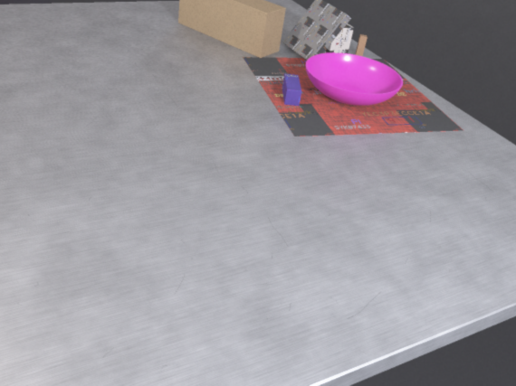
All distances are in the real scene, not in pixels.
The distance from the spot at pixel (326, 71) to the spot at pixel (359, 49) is 0.181 m.
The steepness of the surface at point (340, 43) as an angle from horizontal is 90°.
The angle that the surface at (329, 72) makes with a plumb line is 52°.
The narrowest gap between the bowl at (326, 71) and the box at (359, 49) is 0.121 m.
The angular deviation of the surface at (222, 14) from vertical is 0°.
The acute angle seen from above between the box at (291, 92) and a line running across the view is 88°.
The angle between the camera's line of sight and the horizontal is 35°.
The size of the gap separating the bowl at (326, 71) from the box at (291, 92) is 0.018 m.
